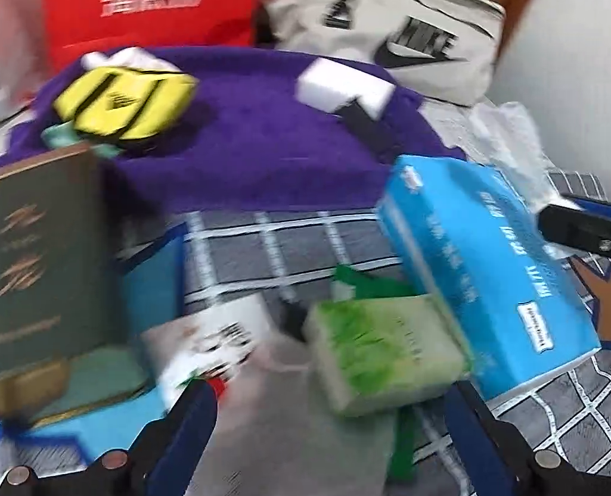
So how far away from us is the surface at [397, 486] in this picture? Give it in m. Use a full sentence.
From where the picture was taken, the surface at [397, 486] is about 0.143 m away.

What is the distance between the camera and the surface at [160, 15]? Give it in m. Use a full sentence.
Seen from the camera, the surface at [160, 15] lies at a depth of 0.296 m.

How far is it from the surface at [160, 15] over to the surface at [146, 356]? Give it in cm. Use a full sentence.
Measured point to point, the surface at [160, 15] and the surface at [146, 356] are 32.7 cm apart.

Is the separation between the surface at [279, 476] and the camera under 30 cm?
yes

